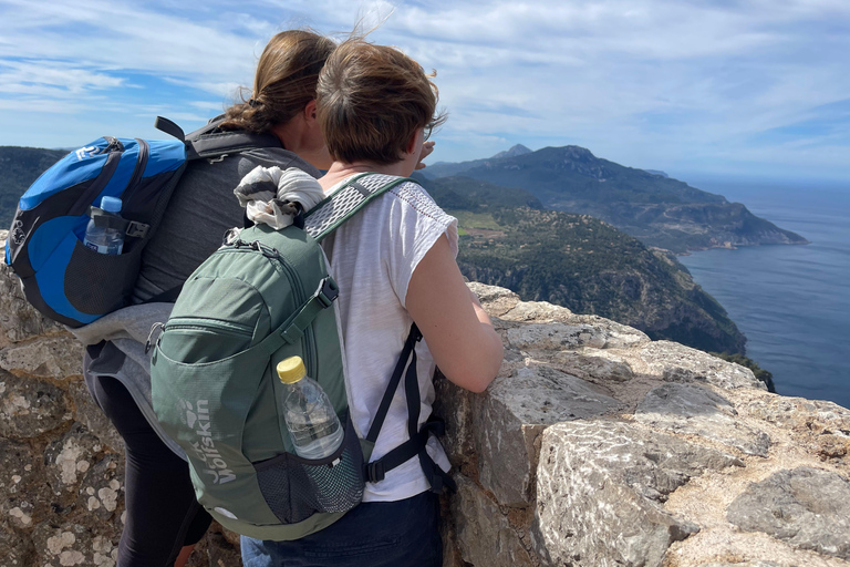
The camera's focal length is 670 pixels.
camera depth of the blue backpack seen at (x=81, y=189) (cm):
119.3
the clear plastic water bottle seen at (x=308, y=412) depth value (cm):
97.9
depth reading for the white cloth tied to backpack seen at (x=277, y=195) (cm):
105.2
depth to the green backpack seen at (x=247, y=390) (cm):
93.9
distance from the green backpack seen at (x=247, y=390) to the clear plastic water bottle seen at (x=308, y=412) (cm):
9.6
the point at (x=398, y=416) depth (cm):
112.2
